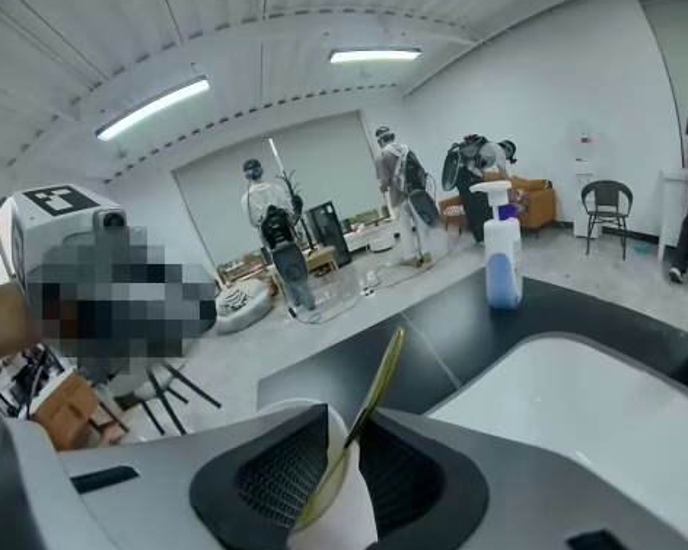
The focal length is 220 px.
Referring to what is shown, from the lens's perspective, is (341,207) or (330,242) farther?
(341,207)

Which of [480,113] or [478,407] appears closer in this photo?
[478,407]

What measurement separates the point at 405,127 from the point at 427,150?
0.633 m

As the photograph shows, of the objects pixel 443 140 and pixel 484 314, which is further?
pixel 443 140

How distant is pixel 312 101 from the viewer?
3316 mm

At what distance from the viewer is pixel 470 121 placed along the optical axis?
9.495 feet

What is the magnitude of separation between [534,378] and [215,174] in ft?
13.870

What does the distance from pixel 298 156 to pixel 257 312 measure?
2708 mm

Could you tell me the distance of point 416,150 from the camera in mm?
4143

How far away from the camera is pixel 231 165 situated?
3280 millimetres

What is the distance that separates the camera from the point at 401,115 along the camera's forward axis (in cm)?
385.1

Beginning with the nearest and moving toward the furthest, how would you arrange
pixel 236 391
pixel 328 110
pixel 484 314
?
pixel 484 314 < pixel 236 391 < pixel 328 110

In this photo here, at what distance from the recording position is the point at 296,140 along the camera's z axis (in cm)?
352.3

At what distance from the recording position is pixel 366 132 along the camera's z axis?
3.818m

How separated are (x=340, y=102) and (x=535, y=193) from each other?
338.7 centimetres

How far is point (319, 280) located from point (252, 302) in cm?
102.6

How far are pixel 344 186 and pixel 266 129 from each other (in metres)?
1.656

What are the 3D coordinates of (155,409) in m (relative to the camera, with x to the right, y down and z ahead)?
(-1.754, 1.184, 1.430)

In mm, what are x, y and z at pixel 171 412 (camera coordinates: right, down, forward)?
(-1033, 784, 955)

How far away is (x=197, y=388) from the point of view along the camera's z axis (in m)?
1.181

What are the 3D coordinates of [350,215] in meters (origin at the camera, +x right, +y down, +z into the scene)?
(0.123, -1.125, 4.110)

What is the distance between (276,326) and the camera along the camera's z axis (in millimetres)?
2285

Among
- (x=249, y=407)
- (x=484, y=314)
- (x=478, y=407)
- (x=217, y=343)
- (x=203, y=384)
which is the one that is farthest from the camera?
(x=217, y=343)
